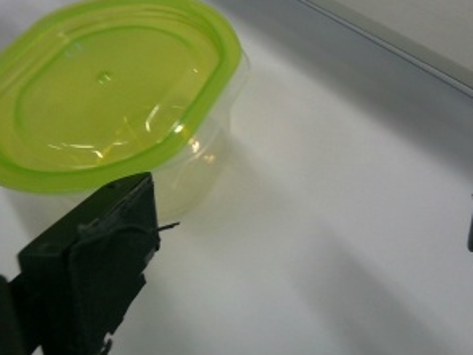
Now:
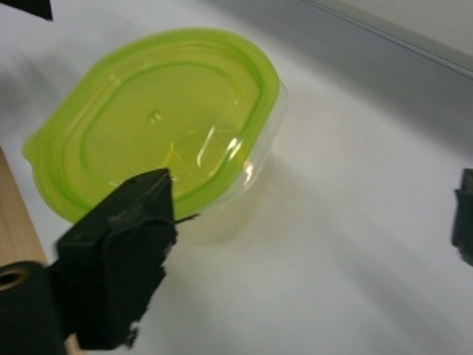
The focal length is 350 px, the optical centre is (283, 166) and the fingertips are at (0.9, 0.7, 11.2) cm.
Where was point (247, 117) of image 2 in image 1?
[203, 85]
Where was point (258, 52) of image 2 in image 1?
[223, 20]
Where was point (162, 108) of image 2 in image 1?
[113, 70]
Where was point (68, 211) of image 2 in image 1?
out of view
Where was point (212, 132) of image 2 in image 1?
[165, 99]
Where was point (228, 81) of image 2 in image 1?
[187, 48]
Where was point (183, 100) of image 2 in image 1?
[136, 62]
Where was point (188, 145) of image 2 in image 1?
[138, 110]
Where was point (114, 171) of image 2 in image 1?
[53, 132]
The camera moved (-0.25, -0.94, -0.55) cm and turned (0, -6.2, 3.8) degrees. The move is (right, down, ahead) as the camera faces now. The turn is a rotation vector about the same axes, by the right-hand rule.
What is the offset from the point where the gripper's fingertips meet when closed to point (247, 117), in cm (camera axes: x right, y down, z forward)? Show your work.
Same point in image 1: (203, 85)
Lens distortion: small
Without the rotation = (203, 85) rotated by (0, 6.2, -3.8) degrees = (237, 91)
Parallax in y = 91 - 117 = -26 px
Pixels from centre = 91 - 166 = -75 px
Depth = (focal length * move down - pixels from centre * move ahead) / parallax = (350 * (-0.94) - (-75) * (-0.55)) / (-26) = (-329 - 41.25) / (-26) = -370.25 / (-26) = 14.2 cm
Right of the camera = (x - centre x) * depth / focal length = (247 - 283) * 14.2 / 350 = -1.5 cm
Down from the camera = (y - centre y) * depth / focal length = (117 - 166) * 14.2 / 350 = -2.0 cm
Offset = (right, down, depth) - fingertips = (-1.5, -2.0, 14.2) - (0.9, 0.7, 11.2) = (-2.4, -2.7, 3.0) cm
Would closing now pinch that exact spot? no
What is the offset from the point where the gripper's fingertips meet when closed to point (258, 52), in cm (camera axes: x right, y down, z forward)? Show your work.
Same point in image 1: (223, 20)
Lens distortion: small
Without the rotation = (223, 20) rotated by (0, 6.2, -3.8) degrees = (252, 25)
Parallax in y = 25 - 52 = -27 px
Pixels from centre = 25 - 166 = -141 px
Depth = (focal length * move down - pixels from centre * move ahead) / parallax = (350 * (-0.94) - (-141) * (-0.55)) / (-27) = (-329 - 77.55) / (-27) = -406.55 / (-27) = 15.1 cm
Right of the camera = (x - centre x) * depth / focal length = (258 - 283) * 15.1 / 350 = -1.1 cm
Down from the camera = (y - centre y) * depth / focal length = (52 - 166) * 15.1 / 350 = -4.9 cm
Offset = (right, down, depth) - fingertips = (-1.1, -4.9, 15.1) - (0.9, 0.7, 11.2) = (-2.0, -5.6, 3.9) cm
Would closing now pinch that exact spot? no
